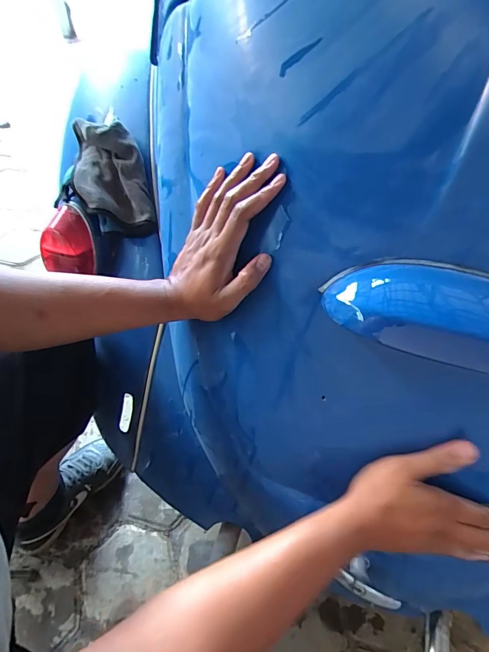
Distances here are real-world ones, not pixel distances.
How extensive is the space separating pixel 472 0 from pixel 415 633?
1003 mm

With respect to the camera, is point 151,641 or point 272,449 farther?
point 272,449

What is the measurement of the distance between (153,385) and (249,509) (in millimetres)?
244

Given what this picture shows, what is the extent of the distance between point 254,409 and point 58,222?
0.424 m

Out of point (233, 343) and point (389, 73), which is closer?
point (389, 73)

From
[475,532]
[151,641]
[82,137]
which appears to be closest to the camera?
[151,641]

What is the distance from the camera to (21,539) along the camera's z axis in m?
0.758

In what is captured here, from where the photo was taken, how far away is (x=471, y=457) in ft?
1.335

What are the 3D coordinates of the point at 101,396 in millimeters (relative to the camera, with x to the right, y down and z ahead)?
(-246, 121, 662)

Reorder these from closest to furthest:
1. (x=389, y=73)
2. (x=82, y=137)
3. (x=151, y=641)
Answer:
1. (x=151, y=641)
2. (x=389, y=73)
3. (x=82, y=137)

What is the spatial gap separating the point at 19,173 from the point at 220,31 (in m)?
1.649

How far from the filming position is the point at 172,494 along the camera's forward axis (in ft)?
2.113

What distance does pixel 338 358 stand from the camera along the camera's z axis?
1.452 ft

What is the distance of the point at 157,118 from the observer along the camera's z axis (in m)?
0.590

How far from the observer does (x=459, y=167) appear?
0.372m

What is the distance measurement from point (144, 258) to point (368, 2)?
0.446 m

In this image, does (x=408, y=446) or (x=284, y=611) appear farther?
(x=408, y=446)

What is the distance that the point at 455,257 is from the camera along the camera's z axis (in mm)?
388

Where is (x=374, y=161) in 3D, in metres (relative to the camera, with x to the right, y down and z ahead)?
(0.133, -0.168, 0.395)

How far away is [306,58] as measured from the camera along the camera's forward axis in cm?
41.9

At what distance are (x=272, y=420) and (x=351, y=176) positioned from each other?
0.302 m

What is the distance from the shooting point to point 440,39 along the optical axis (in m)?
0.360

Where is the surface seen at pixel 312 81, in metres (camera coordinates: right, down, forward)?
(0.074, -0.263, 0.416)
